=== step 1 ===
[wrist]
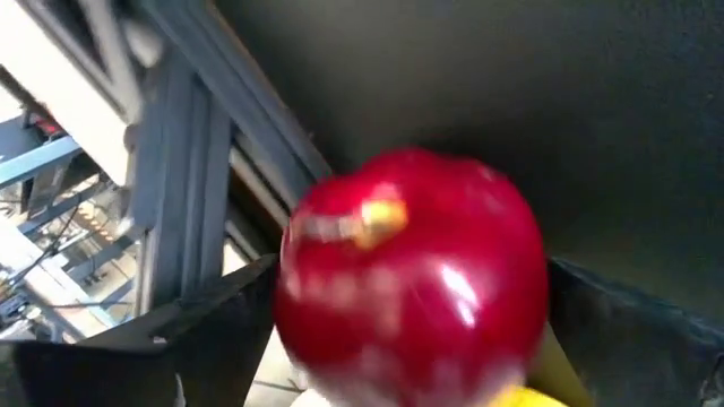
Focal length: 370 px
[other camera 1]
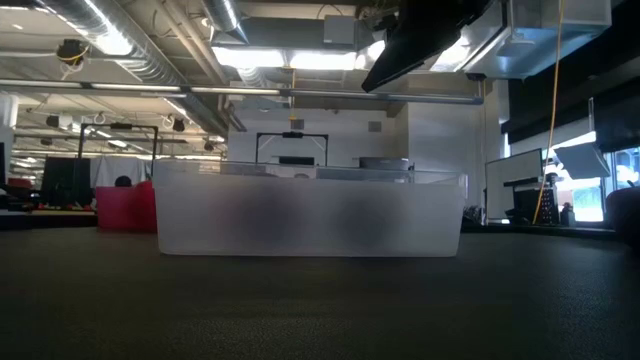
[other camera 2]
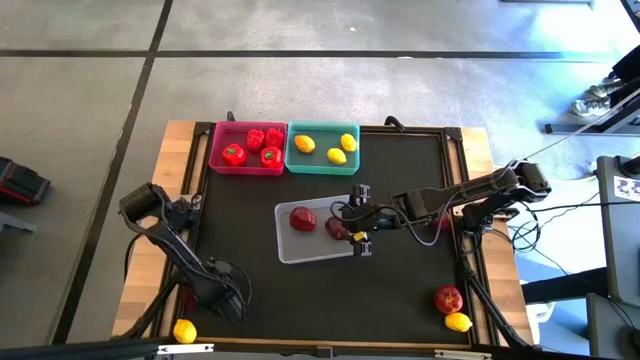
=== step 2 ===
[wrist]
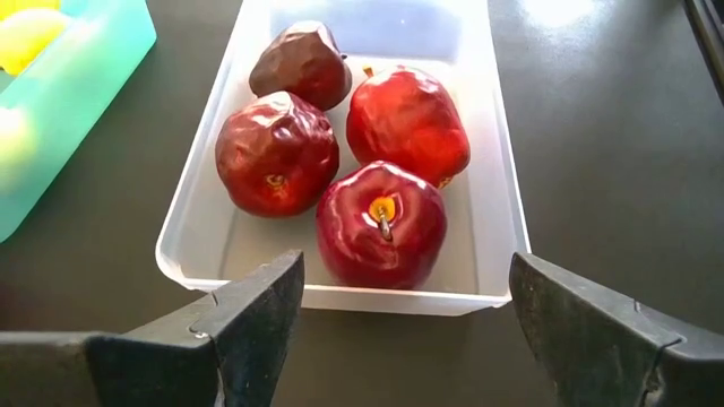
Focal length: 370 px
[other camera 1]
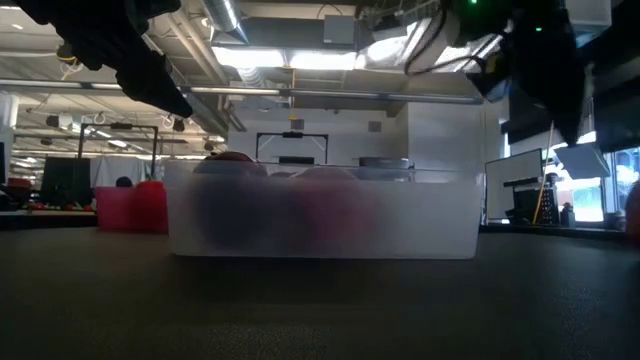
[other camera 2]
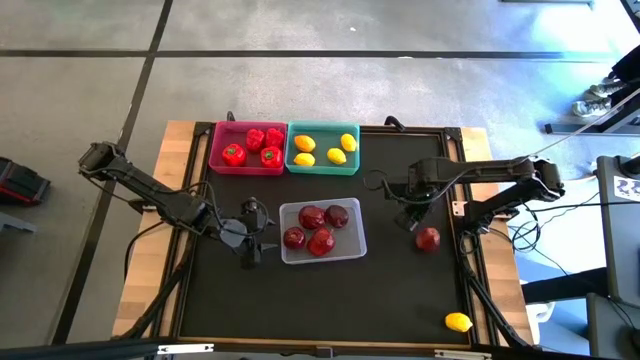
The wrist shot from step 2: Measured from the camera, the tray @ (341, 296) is 19.1 cm away.
